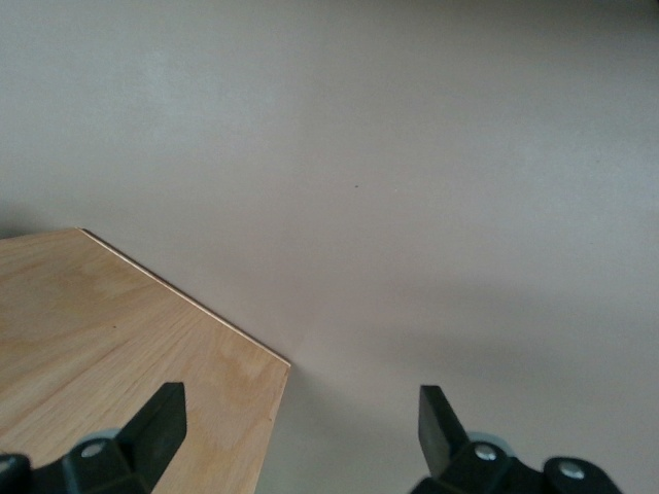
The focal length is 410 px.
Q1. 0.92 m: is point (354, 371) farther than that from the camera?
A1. no

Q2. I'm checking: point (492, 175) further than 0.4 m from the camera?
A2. yes

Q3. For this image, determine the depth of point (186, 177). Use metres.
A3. Point (186, 177) sits about 0.576 m away.

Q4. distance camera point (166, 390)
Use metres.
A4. About 0.124 m.

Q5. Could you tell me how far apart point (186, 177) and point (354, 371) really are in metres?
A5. About 0.377 m, straight-line.

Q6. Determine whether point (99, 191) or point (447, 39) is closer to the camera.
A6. That would be point (447, 39).

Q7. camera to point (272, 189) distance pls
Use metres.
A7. The camera is 0.567 m from point (272, 189).

